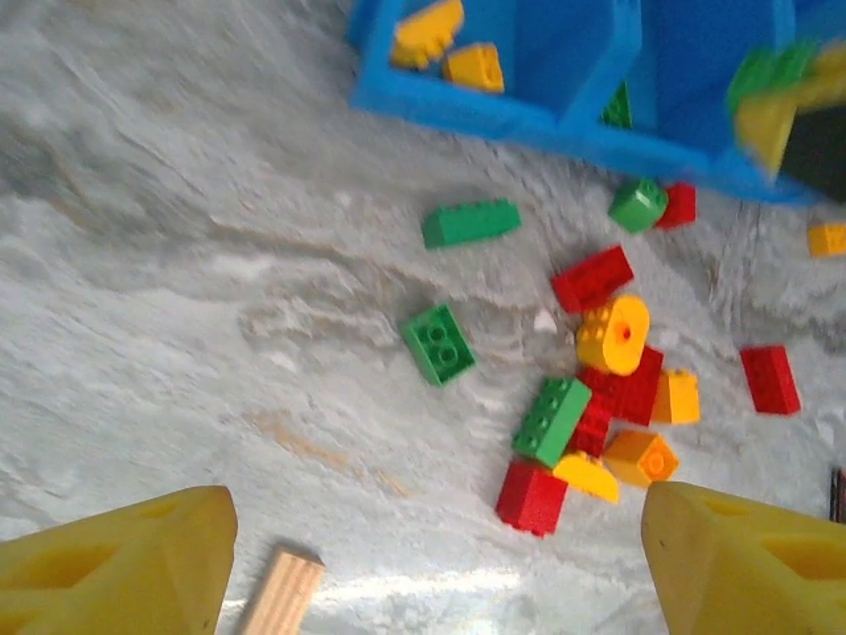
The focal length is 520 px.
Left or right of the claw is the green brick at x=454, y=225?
right
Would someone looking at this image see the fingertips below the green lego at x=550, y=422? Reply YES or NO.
YES
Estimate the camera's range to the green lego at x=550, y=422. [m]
0.366
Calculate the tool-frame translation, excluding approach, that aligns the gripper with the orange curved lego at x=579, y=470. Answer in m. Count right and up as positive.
0.104, -0.187
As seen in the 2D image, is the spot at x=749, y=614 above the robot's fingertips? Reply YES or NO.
NO
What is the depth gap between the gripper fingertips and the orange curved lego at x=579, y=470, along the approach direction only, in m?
0.220
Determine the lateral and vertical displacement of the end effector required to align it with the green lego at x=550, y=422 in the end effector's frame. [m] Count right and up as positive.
0.081, -0.152
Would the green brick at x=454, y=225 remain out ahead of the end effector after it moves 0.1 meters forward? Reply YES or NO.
YES
